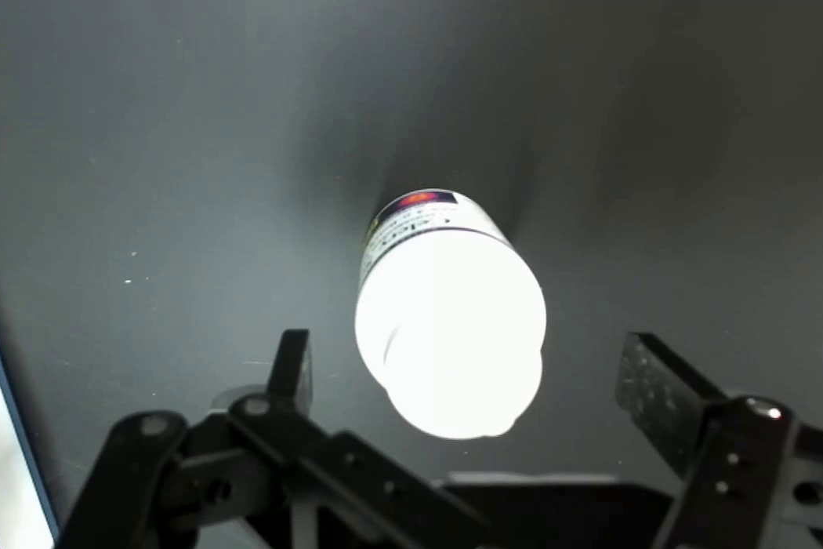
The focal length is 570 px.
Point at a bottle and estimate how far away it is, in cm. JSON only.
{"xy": [452, 298], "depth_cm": 14.7}
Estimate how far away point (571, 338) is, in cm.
24.9
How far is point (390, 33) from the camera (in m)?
0.21
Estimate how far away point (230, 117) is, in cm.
22.0
